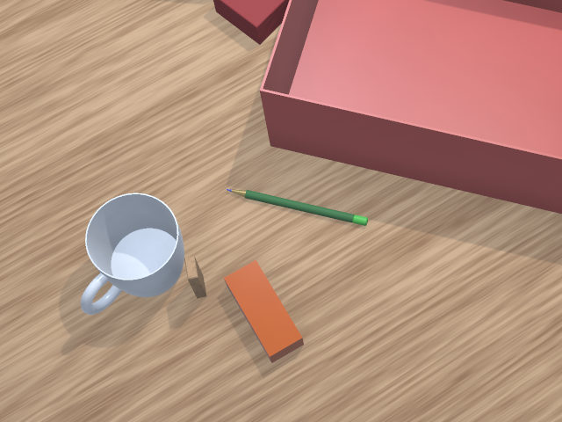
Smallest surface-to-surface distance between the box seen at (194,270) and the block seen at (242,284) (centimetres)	2.0 centimetres
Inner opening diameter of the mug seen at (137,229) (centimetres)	7.9 centimetres
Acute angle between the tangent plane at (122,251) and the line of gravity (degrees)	90 degrees
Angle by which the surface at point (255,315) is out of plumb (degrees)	90 degrees
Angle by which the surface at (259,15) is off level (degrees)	1 degree
